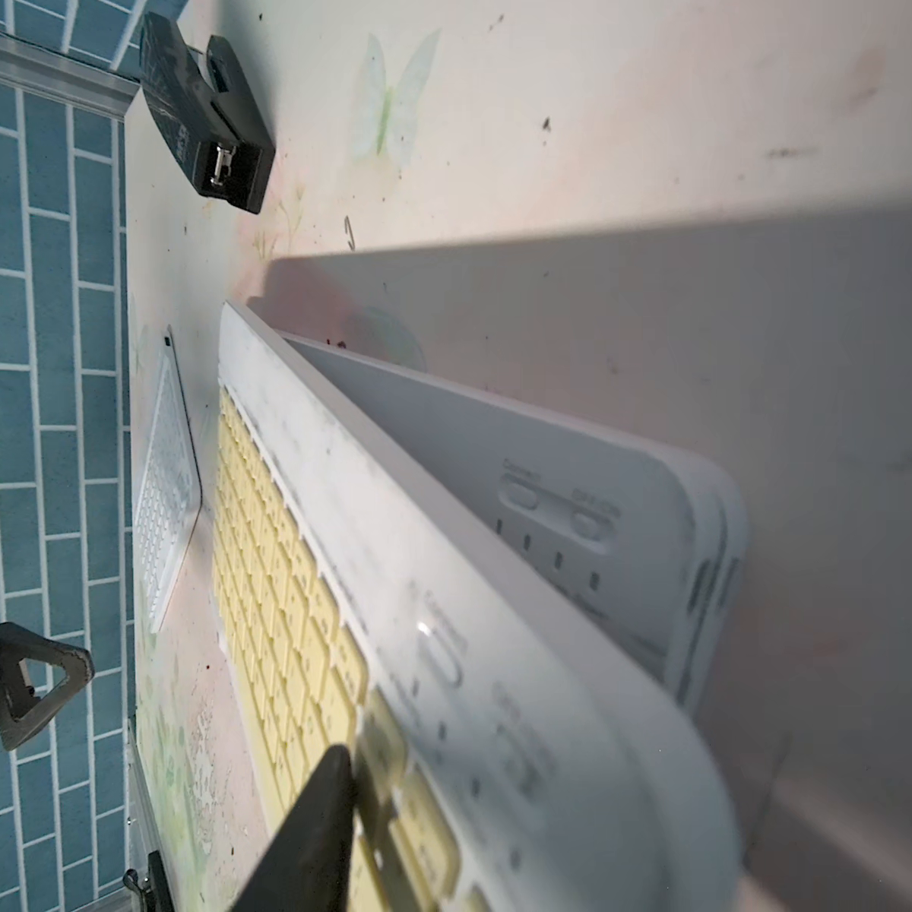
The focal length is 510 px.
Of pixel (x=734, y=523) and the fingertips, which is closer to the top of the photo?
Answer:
pixel (x=734, y=523)
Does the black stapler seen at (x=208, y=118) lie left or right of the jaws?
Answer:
left
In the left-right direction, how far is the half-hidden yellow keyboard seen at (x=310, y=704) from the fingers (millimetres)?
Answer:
27 left
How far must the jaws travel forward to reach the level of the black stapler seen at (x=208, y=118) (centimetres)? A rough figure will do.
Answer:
19
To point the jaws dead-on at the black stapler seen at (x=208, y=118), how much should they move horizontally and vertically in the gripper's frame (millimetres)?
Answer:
96 left, 116 up
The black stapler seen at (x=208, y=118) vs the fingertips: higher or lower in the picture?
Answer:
higher
